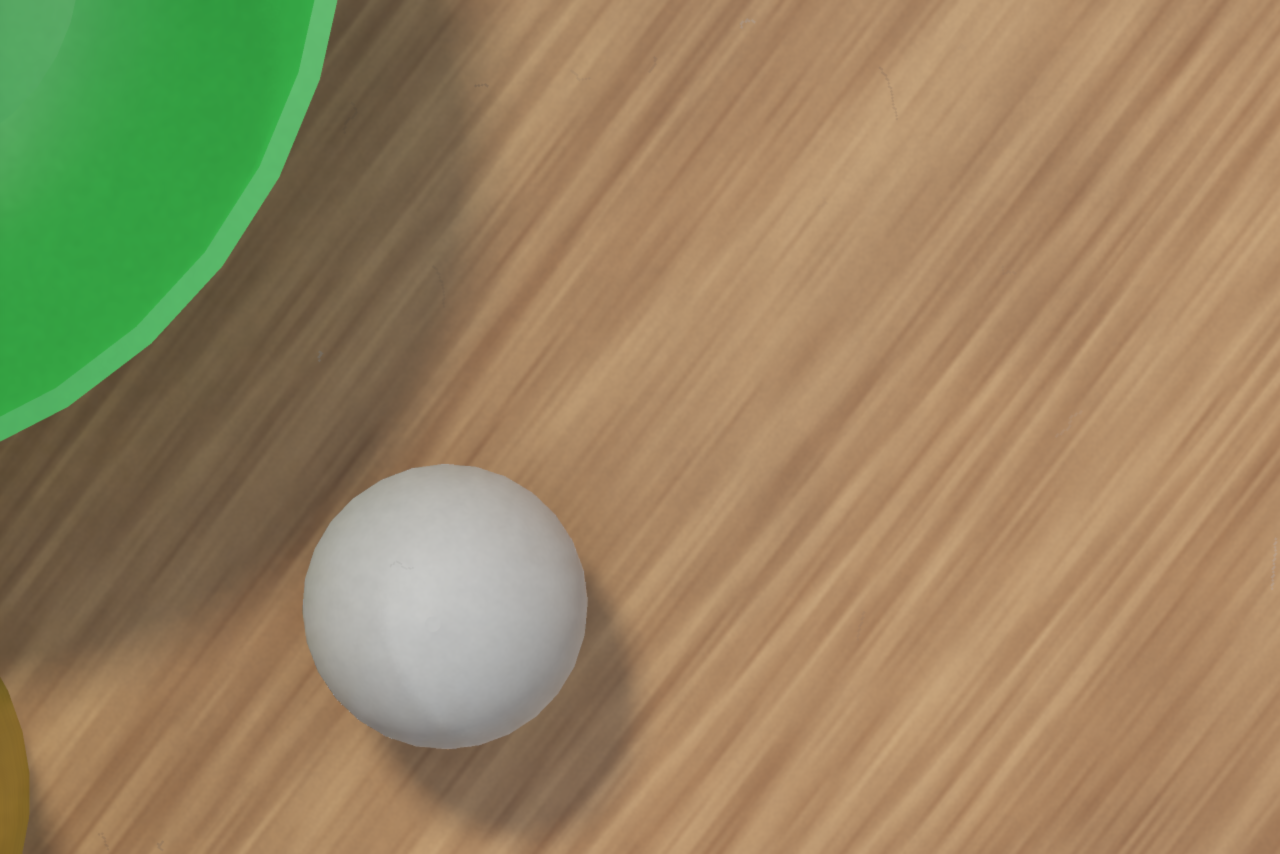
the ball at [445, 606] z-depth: 0.31 meters.
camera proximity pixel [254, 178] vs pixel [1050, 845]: Pixel [254, 178].
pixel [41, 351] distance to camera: 0.32 meters.
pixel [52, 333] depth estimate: 0.32 meters.
